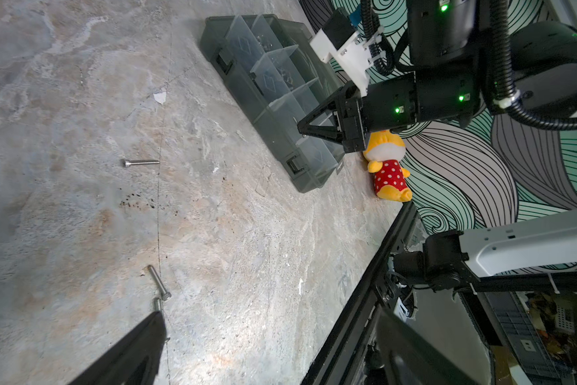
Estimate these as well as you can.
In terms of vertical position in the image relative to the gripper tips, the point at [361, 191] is further up.
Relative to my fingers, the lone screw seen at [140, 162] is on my left.
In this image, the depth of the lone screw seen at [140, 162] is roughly 0.249 meters.
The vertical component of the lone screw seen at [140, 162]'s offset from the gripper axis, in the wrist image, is 0.003 meters up.
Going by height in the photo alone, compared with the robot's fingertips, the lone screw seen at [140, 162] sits higher.
